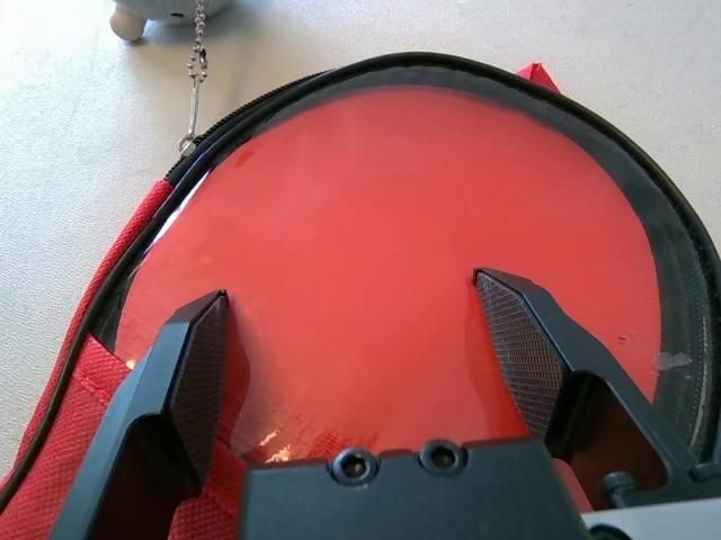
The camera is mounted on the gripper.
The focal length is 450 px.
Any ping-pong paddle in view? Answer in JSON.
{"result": true}

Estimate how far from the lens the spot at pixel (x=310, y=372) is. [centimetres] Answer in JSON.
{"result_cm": 11.4}

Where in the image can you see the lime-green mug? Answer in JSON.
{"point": null}

